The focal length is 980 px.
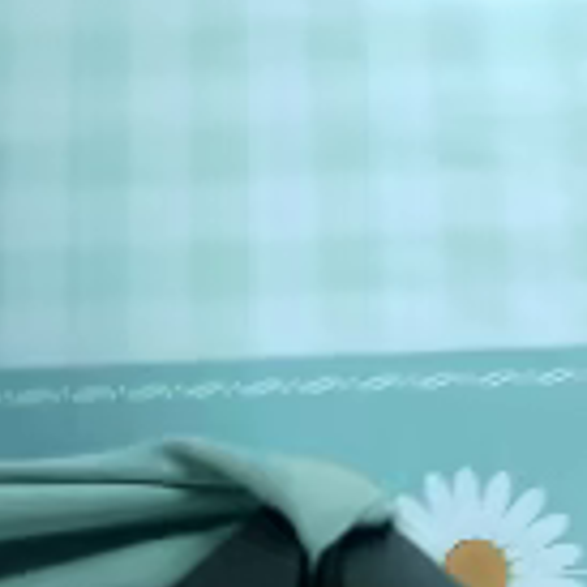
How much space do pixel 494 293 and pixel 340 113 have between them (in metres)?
0.153

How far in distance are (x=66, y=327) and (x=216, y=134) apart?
6.14 inches

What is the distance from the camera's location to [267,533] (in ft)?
0.537

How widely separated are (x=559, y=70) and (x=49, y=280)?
35.3 centimetres

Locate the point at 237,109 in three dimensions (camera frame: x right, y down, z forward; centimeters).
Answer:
(-3.6, -12.0, 64.2)

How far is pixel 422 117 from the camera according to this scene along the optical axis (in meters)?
0.635

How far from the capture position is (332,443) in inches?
23.05

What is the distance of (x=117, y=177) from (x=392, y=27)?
0.675 ft

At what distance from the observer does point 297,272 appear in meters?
0.612

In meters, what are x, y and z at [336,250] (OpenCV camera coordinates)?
(0.027, -0.027, 0.615)

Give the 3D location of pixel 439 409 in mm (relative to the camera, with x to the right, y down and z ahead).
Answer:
(88, 70, 588)

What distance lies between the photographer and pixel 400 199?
0.621m

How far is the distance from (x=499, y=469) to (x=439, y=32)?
288mm

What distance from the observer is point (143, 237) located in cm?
62.3

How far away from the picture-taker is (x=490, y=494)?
1.876 feet

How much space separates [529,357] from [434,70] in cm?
19.8

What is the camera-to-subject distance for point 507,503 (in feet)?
1.871

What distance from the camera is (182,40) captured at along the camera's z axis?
0.657m
